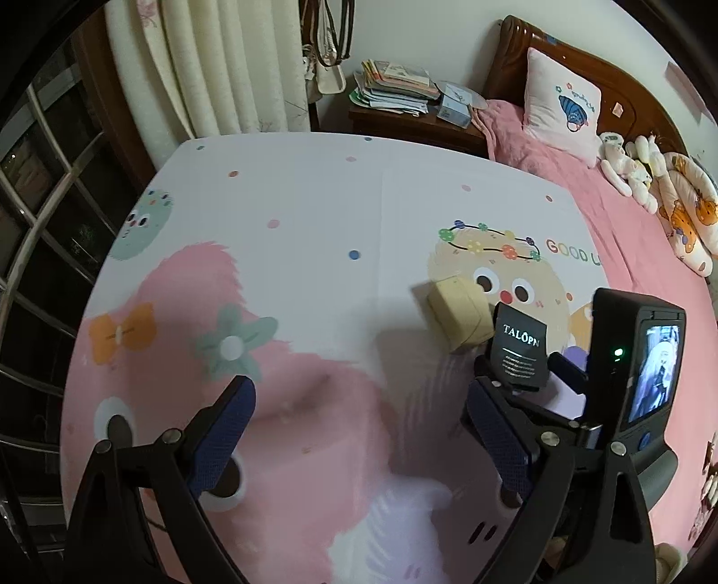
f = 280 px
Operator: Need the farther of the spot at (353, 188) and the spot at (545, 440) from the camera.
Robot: spot at (353, 188)
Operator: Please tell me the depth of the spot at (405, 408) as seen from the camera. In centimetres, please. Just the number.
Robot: 19.7
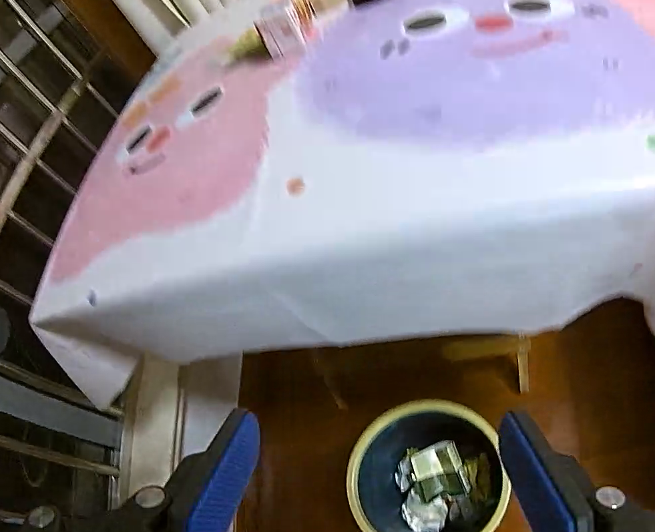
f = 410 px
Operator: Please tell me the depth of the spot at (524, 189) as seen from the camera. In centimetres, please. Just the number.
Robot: 19.6
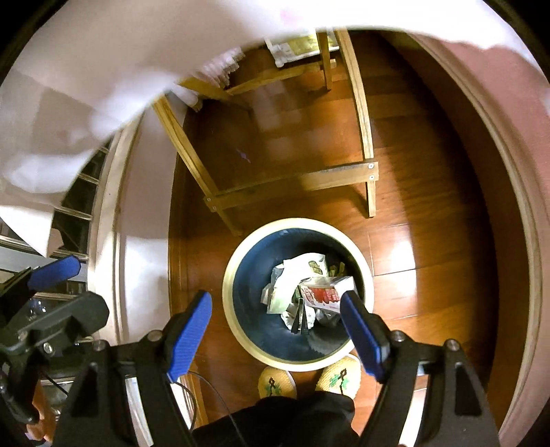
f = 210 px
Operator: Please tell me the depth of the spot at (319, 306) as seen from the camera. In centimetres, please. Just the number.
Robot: 36.6
